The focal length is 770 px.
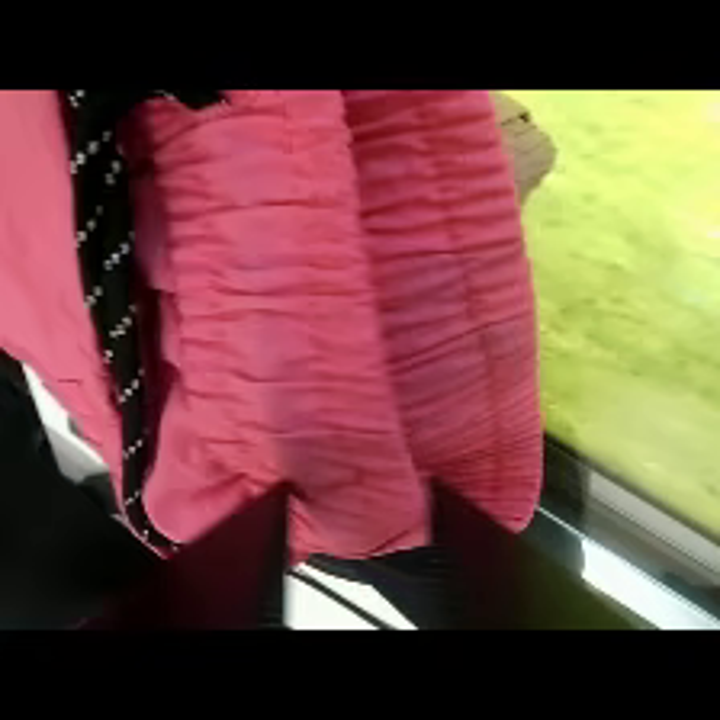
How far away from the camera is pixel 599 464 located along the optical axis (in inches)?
10.69

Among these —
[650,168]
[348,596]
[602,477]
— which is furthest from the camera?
[348,596]

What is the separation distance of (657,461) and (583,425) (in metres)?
0.026

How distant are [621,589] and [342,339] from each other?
0.228 meters

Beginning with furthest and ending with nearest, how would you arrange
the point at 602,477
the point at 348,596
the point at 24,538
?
the point at 24,538, the point at 348,596, the point at 602,477

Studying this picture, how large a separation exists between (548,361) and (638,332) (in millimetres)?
35

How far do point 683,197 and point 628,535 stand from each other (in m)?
0.140

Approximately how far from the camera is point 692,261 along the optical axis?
0.202 metres

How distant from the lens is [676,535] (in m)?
0.270

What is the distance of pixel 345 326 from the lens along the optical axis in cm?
12.8

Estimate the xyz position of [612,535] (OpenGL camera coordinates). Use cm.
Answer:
(10.4, -6.1, -29.0)

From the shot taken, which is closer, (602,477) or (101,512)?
(602,477)

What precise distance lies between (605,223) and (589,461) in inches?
3.82

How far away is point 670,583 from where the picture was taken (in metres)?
0.287

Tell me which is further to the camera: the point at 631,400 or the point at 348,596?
the point at 348,596

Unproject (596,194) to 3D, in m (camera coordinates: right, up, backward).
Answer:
(0.070, 0.048, -0.206)

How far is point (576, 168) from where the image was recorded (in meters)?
0.205

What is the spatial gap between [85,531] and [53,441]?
0.267ft

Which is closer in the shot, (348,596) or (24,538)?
(348,596)

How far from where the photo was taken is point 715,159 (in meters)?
0.183

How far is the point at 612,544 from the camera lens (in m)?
0.293

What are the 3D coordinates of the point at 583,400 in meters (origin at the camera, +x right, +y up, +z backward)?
(0.082, -0.009, -0.256)

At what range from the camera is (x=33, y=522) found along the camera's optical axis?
62.5 cm
